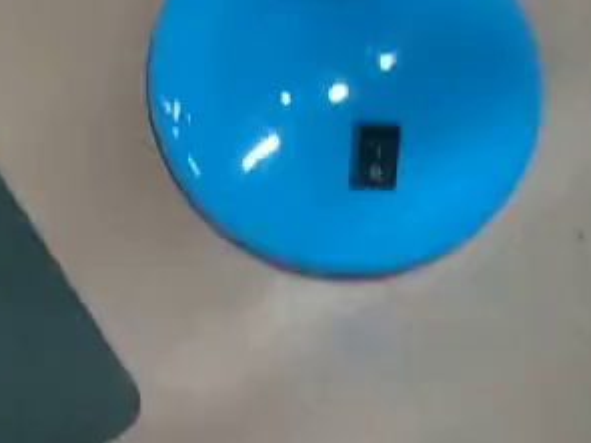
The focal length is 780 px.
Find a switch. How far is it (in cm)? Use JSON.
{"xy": [373, 157], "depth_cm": 23.9}
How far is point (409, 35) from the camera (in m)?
0.27
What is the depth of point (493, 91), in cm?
27.1
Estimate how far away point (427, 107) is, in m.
0.27
